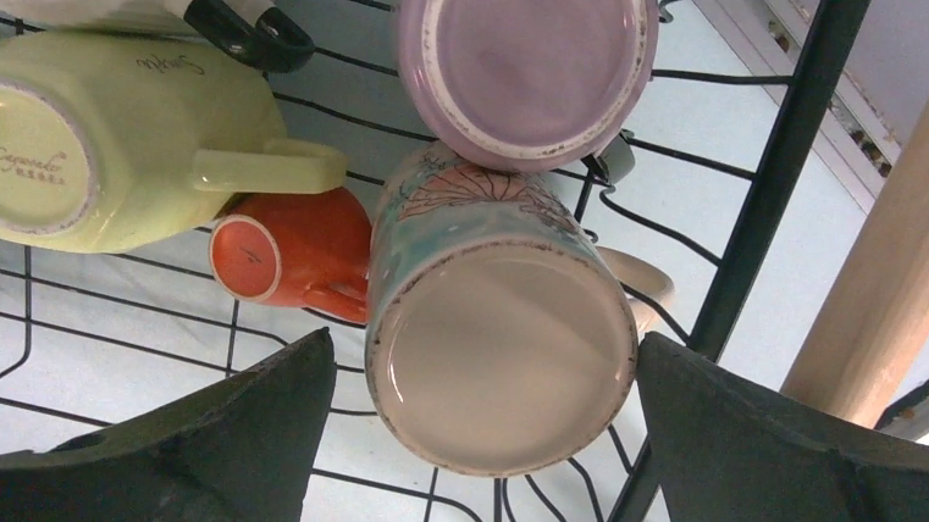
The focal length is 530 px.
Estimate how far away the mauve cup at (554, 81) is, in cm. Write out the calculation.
Actual span ~ 7.8 cm
Opposite edges: (403, 81), (646, 81)
Span in pixels = 646 - 403 = 243 px
Distance = focal length * actual span / span in pixels = 530 * 7.8 / 243 = 17.0 cm
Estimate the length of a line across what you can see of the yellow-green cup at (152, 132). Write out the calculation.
Actual span ~ 7.8 cm
Opposite edges: (139, 246), (163, 41)
Span in pixels = sqrt((163 - 139)**2 + (246 - 41)**2) = 206 px
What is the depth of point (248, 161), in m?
0.201
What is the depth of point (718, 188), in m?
0.288
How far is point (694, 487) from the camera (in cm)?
10.9
